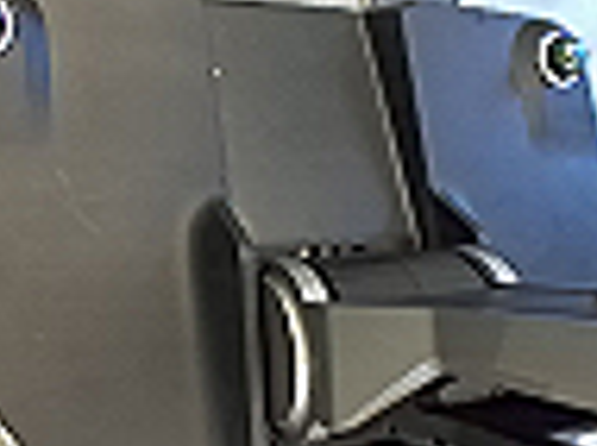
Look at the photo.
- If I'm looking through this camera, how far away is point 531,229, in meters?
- The depth is 0.564 meters.
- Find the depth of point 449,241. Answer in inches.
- I'd estimate 20.2 inches.
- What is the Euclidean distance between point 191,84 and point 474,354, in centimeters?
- ~30.1 centimeters
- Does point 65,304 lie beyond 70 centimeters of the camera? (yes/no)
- No
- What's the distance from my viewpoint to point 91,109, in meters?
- Around 0.416 meters.
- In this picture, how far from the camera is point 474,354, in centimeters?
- That's 26.4 centimeters.
